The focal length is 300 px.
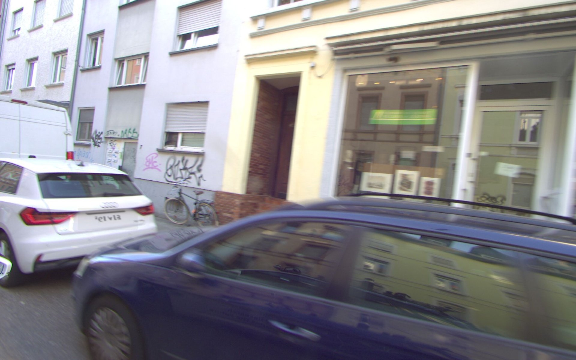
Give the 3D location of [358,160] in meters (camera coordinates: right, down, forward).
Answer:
(2.16, -0.82, 9.17)

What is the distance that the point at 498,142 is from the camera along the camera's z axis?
8.85m

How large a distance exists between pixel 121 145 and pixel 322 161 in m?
7.29

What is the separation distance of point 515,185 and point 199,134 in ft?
30.0

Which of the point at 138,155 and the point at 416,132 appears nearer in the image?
the point at 138,155

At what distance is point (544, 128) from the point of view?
484 centimetres

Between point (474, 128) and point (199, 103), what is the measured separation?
6328 millimetres

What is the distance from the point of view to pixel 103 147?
1013 cm

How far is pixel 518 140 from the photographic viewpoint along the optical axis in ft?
28.2

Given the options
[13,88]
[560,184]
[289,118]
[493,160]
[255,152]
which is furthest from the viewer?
[13,88]

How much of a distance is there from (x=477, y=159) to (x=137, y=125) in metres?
8.99

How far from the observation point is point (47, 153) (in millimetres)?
6643

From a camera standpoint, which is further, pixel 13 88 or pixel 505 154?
pixel 13 88

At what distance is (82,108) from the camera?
10870 millimetres

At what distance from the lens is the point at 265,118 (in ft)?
23.9

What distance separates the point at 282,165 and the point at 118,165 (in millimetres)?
5707

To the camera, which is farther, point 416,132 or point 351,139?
point 416,132

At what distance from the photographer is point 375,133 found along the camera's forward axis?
412 inches

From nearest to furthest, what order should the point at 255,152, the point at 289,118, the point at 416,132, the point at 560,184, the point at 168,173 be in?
the point at 560,184
the point at 255,152
the point at 289,118
the point at 168,173
the point at 416,132

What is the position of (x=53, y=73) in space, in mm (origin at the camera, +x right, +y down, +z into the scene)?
(-10088, -4698, 12653)

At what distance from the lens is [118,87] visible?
997 centimetres

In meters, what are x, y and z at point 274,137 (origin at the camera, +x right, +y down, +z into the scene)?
(-0.37, -1.25, 7.64)

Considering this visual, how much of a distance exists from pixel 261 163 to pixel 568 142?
19.0 feet
